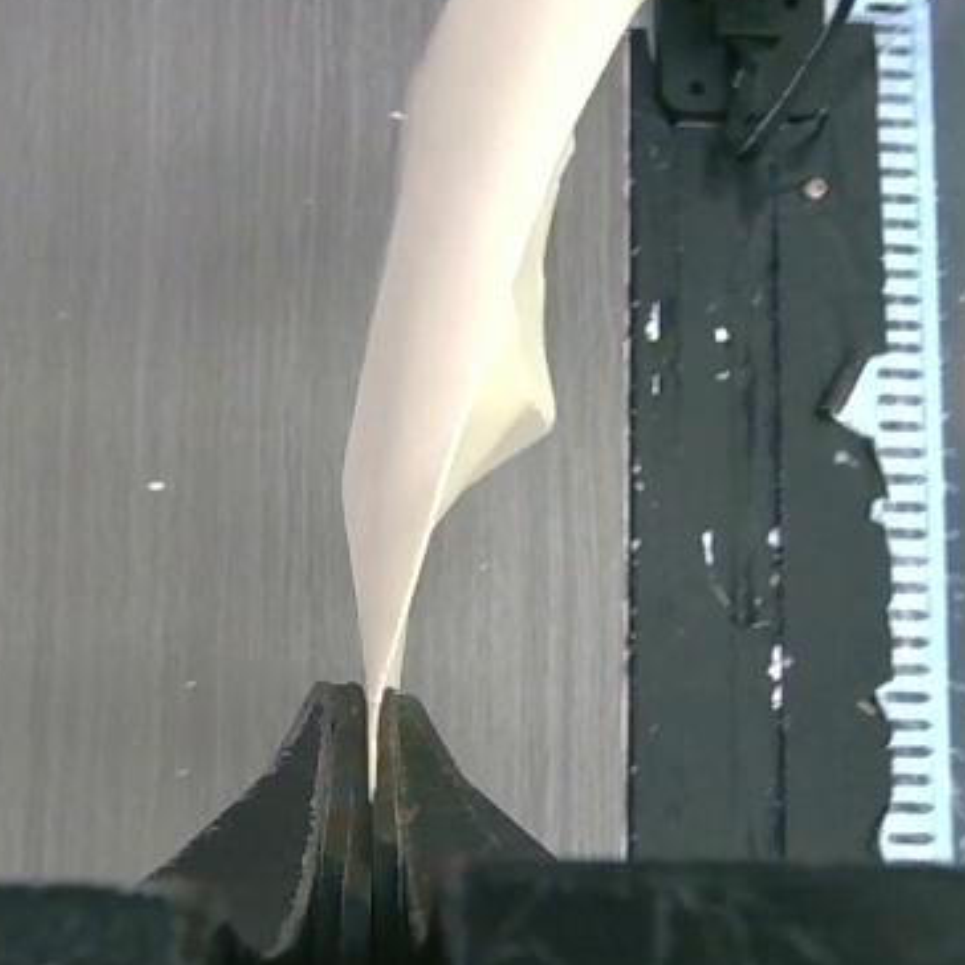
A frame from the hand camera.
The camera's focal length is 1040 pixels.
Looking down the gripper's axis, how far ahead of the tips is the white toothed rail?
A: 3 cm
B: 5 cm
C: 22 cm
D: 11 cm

C: 22 cm

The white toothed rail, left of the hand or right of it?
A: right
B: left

A: right

